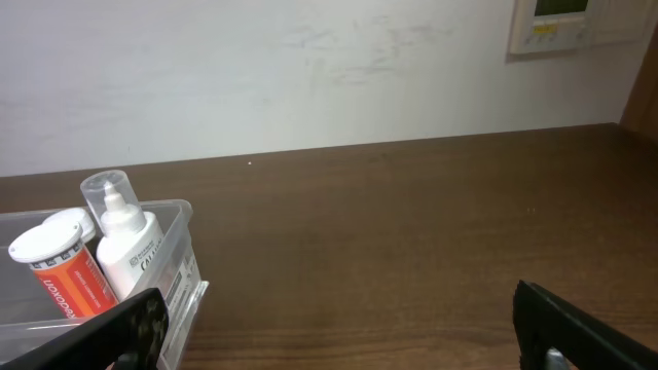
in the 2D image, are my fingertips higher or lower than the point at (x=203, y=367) Higher.
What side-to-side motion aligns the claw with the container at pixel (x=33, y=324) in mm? Left 175 millimetres.
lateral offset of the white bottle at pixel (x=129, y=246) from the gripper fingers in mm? Left 146 millimetres.
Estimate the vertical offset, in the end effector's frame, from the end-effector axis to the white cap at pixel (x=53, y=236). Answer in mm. Down 39 millimetres.
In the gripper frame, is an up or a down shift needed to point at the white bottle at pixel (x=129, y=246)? Down.
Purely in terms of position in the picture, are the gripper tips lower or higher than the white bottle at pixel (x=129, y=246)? Lower.
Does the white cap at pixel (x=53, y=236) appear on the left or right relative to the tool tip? Left.
